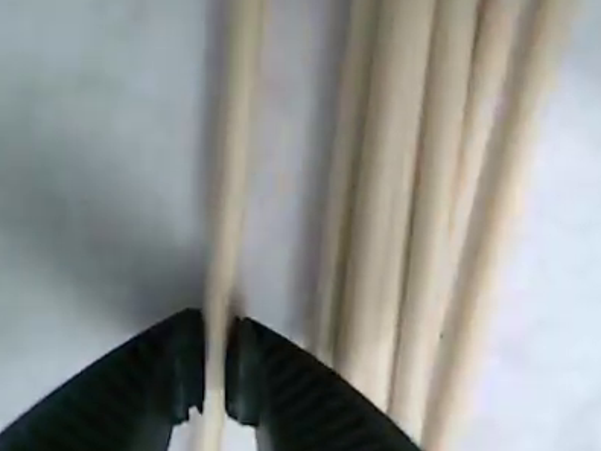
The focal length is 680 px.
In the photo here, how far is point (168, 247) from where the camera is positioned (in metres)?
0.12

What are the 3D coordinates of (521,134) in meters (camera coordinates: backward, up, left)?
(-0.113, 0.014, -0.035)

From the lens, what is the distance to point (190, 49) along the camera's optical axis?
0.367 feet

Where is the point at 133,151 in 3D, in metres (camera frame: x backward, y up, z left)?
(-0.116, 0.013, 0.029)

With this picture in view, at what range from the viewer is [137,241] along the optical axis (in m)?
0.12

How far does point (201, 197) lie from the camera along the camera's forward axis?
120 mm

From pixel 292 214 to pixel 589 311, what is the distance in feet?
0.19

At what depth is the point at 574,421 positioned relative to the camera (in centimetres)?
13.8

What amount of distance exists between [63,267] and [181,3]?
0.05 metres

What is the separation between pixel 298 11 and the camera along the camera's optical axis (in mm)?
112

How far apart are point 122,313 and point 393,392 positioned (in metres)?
0.05

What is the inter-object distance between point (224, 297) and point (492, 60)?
0.200 ft

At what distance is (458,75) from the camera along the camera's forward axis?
0.11 meters

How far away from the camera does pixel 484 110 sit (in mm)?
111

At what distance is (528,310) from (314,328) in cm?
3.9

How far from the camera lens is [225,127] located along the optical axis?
0.12 metres

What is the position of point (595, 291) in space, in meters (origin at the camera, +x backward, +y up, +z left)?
(-0.130, -0.012, -0.053)

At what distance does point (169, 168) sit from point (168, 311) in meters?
0.03
